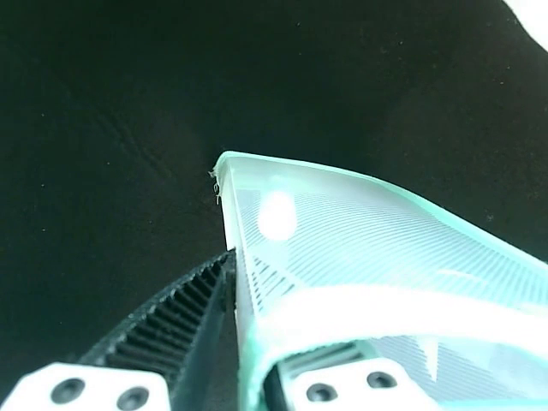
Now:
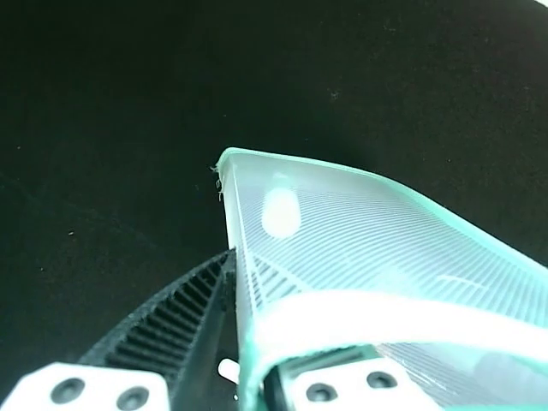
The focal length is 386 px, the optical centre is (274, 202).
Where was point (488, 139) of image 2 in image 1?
out of view
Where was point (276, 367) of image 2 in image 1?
on the gripper
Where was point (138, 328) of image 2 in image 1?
on the gripper
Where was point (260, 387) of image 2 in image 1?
moved
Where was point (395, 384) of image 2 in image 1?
on the gripper
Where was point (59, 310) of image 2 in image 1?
hidden
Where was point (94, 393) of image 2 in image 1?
on the gripper
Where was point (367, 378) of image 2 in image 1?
on the gripper
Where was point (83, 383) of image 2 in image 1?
on the gripper
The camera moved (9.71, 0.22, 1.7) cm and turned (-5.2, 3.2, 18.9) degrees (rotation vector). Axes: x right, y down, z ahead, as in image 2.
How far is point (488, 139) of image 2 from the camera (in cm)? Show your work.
Same point in image 1: out of view, so can't triangulate
Depth by eye: about 30.3 cm
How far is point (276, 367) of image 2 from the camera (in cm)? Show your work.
Same point in image 1: it moves with the camera, so can't triangulate
Depth by eye: about 8.3 cm
